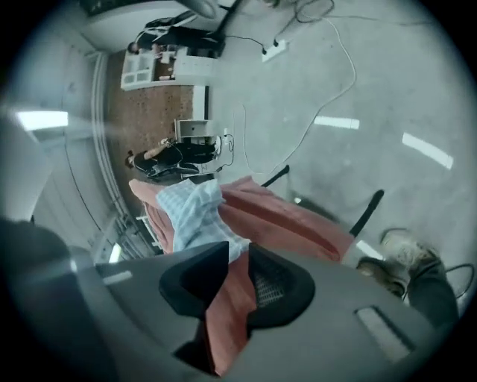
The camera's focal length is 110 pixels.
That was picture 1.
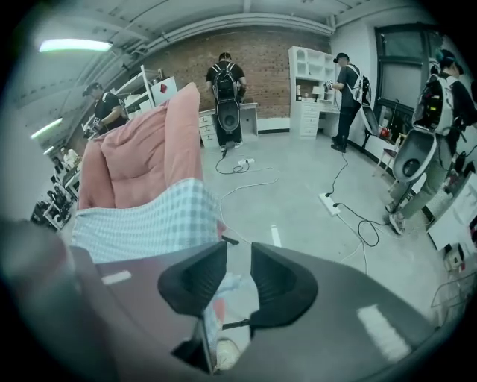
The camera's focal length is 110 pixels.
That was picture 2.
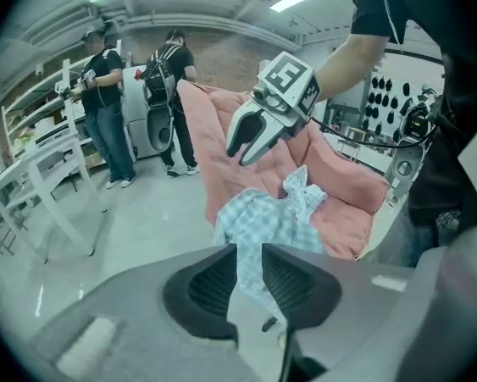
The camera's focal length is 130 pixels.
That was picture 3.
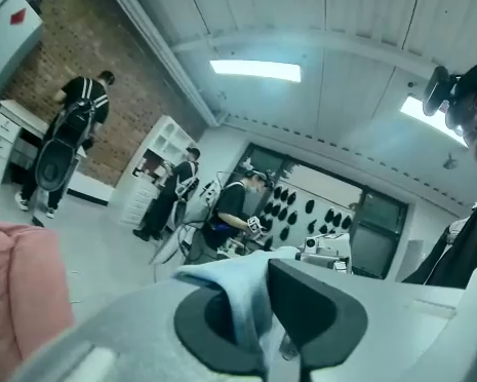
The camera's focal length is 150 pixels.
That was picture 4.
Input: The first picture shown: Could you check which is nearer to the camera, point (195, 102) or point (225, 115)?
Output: point (225, 115)
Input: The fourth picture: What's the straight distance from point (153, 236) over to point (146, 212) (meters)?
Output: 0.43m
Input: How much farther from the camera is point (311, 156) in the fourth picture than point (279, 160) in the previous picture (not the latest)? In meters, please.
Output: 2.14m
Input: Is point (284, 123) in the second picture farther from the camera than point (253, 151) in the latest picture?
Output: nope
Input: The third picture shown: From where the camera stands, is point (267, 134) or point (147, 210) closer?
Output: point (267, 134)
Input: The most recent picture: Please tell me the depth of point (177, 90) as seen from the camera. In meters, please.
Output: 2.62m
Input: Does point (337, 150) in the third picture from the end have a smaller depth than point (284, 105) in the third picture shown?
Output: nope
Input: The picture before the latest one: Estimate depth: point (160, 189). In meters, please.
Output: 1.30m
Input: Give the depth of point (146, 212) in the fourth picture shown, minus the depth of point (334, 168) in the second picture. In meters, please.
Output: 1.29m
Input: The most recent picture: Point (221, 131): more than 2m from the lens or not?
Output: yep
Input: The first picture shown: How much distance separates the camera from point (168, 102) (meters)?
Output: 1.87m
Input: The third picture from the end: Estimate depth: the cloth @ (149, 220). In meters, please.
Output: 0.24m
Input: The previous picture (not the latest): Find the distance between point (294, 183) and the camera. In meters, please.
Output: 0.53m
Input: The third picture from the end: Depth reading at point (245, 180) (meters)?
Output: 1.24m
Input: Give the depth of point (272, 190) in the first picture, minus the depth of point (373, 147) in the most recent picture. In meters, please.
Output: -1.00m
